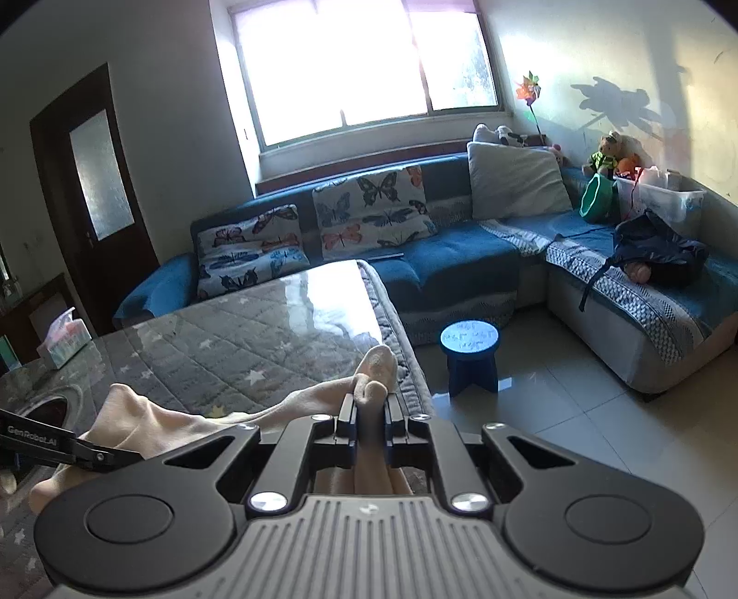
Is the spot at pixel (322,155) or is the spot at pixel (544,244) the farther one from the camera? Answer: The spot at pixel (322,155), by depth.
Is the spot at pixel (361,168) or is the spot at pixel (616,94) the farther one from the camera? Answer: The spot at pixel (361,168), by depth.
Is the spot at pixel (604,207) or is the spot at pixel (539,422) the farther one from the camera? Answer: The spot at pixel (604,207), by depth.
Could you estimate how far the spot at pixel (261,50) is from the camera? No need to be exact. Answer: Maybe 2.0 meters.
Please compute the straight-line distance between the spot at pixel (539,422) and the spot at pixel (544,244). No need to be exact. Answer: They're about 0.8 meters apart.
need distance the spot at pixel (361,168) to the spot at pixel (604,207)
No need to be exact. Answer: 1.5 meters
